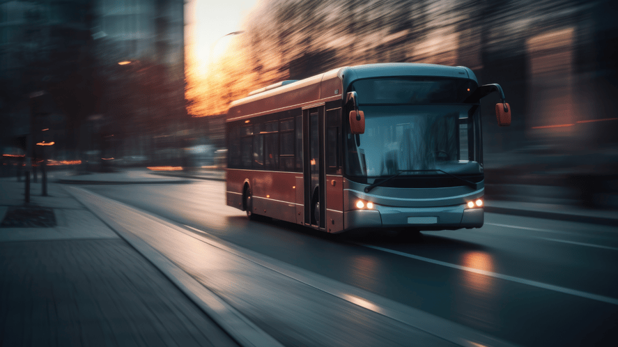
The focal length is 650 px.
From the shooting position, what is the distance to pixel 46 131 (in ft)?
124

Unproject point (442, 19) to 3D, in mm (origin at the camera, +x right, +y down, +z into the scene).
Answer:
(4636, -5352, 22750)

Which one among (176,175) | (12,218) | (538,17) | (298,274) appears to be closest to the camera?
(298,274)

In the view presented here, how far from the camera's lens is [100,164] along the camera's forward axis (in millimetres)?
57312

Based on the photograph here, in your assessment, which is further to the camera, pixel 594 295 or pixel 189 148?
pixel 189 148

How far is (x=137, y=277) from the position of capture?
736 centimetres

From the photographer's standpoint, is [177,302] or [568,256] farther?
[568,256]

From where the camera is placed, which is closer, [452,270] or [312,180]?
[452,270]

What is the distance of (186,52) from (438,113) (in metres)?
46.3

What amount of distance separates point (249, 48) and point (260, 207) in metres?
25.5

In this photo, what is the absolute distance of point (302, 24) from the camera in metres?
32.8

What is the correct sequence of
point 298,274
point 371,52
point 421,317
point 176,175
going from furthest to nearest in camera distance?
1. point 176,175
2. point 371,52
3. point 298,274
4. point 421,317

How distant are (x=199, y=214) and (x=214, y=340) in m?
13.0

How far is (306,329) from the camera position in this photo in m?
5.30

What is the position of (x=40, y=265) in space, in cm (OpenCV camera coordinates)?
(-339, 116, 826)

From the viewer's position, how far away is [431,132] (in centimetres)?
1042

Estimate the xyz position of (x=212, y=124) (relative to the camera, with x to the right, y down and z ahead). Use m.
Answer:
(-6.65, -3.40, 45.19)

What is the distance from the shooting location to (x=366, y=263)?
894 cm

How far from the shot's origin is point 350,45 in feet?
93.0

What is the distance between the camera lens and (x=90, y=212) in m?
17.3

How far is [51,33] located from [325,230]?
39747 mm

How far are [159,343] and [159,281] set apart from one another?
8.19ft

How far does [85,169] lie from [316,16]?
3425 centimetres
